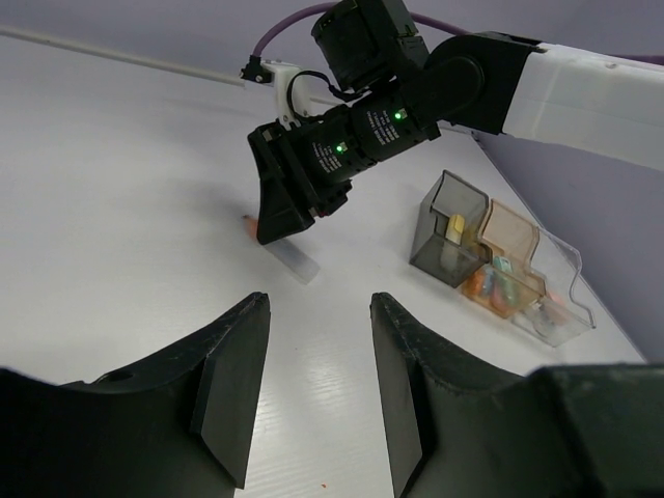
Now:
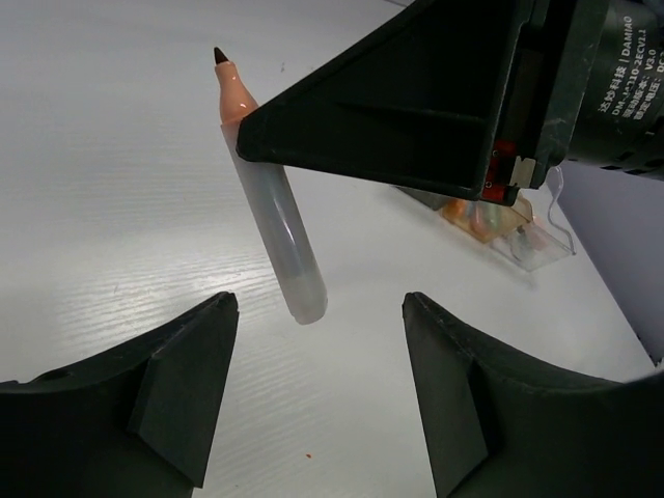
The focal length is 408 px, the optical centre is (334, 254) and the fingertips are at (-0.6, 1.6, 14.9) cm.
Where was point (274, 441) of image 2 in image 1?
[295, 467]
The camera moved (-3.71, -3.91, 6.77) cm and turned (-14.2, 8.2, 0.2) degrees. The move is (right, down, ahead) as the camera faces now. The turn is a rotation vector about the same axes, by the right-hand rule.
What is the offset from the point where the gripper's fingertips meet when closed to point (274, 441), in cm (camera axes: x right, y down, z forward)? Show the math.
In image 1: (295, 467)
Lens distortion: small
Corrected for the turn = (295, 467) rotated by (14.2, -8.2, -0.2) degrees = (241, 354)
Parallax in y = 354 - 441 = -87 px
Pixels from centre = 354 - 254 = 100 px
Depth = (focal length * move down - pixels from centre * move ahead) / parallax = (408 * (-3.91) - 100 * 6.77) / (-87) = (-1595.28 - 677) / (-87) = -2272.28 / (-87) = 26.1 cm
Right of the camera = (x - centre x) * depth / focal length = (274 - 334) * 26.1 / 408 = -3.8 cm
Down from the camera = (y - centre y) * depth / focal length = (441 - 254) * 26.1 / 408 = 12.0 cm
From the fingertips = (right, down, depth) - fingertips = (-3.8, 12.0, 26.1) - (-0.6, 1.6, 14.9) = (-3.2, 10.4, 11.2) cm
Between the fingers? no
